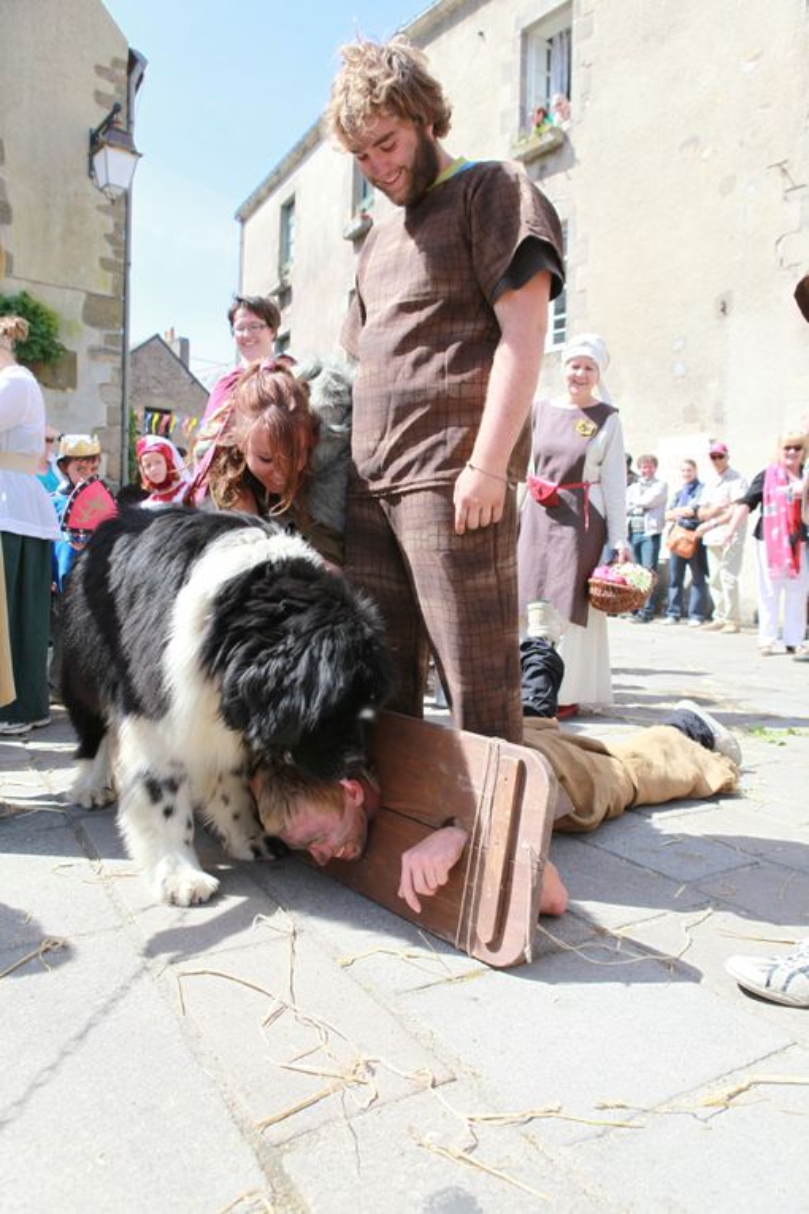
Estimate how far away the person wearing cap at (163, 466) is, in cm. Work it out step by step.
Opposite edges: (161, 436), (161, 506)
True span ~ 37.7 cm
Span in pixels = 506 - 436 = 70 px
Focal length ~ 870 px
Distance from the camera = focal length * true span / span in pixels = 870 * 37.7 / 70 = 468.6 cm
